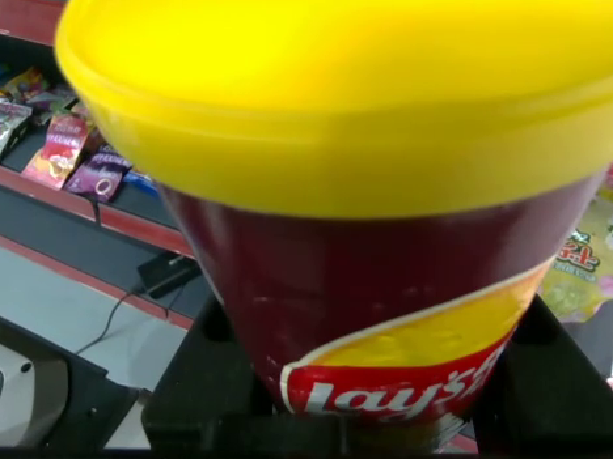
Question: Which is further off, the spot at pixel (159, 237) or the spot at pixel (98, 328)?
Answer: The spot at pixel (98, 328).

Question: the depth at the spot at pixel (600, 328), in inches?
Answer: 22.2 inches.

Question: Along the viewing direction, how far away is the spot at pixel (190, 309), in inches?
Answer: 44.2 inches.

